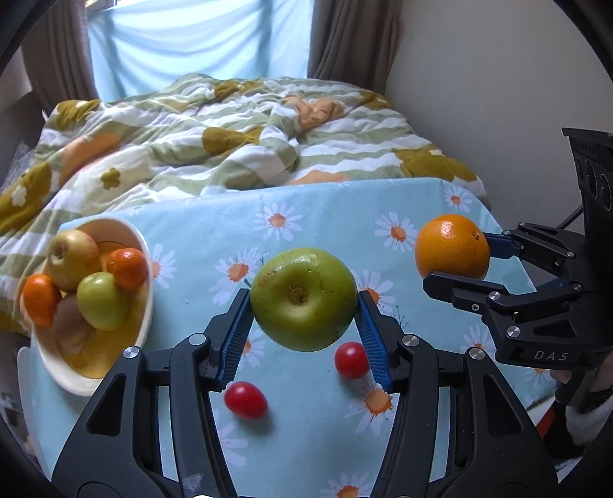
- the green apple at column 303, row 299 depth value (inches): 3.8
- the fruit bowl at column 147, row 268 depth value (inches): 6.9
- the spot at column 494, row 166 depth value (inches): 23.7
- the spot at column 356, row 248 depth value (inches): 10.1
